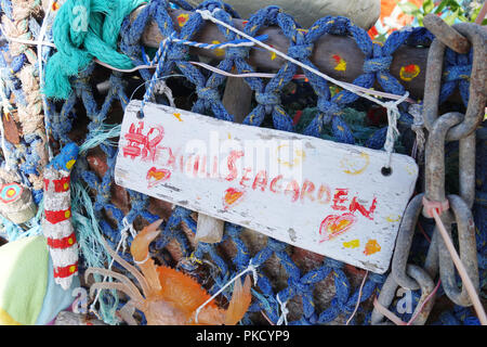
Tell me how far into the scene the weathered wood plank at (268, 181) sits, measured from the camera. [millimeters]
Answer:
Around 570 millimeters.
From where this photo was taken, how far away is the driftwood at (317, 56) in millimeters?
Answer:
Around 552 millimeters.
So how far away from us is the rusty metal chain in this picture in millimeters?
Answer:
Around 495 millimeters.
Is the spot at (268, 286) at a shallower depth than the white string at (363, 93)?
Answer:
No.
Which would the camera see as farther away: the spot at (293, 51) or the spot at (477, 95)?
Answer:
The spot at (293, 51).
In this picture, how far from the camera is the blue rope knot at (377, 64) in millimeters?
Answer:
Around 517 millimeters.
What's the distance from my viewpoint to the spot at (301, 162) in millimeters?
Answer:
Around 553 millimeters.
